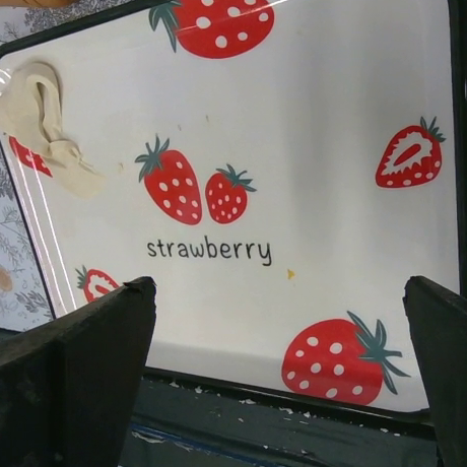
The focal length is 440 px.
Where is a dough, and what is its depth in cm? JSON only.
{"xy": [25, 111], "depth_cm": 33.7}
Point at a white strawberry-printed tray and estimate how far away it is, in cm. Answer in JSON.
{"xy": [261, 104], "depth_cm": 26.0}
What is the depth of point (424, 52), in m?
0.213
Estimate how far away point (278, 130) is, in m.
0.260
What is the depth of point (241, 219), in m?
0.292
